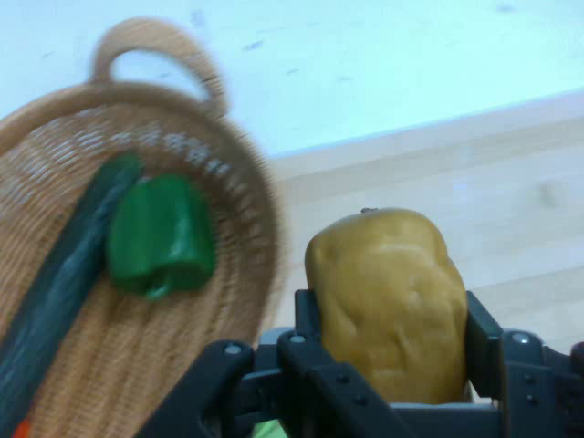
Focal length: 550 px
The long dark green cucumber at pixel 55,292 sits 14.5 in from the camera.
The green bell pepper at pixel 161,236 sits 14.7 in from the camera.
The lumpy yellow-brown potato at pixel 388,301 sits 6.1 in from the camera.
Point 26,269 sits 17.1 in from the camera.
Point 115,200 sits 15.8 in from the camera.
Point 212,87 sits 17.3 in from the camera.
